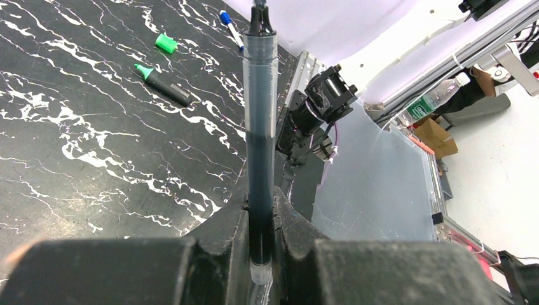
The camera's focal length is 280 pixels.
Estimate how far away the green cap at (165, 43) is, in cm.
46.7
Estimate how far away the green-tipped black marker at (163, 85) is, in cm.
41.8
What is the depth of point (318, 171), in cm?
55.7
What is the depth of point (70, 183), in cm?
30.7
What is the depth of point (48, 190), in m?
0.293
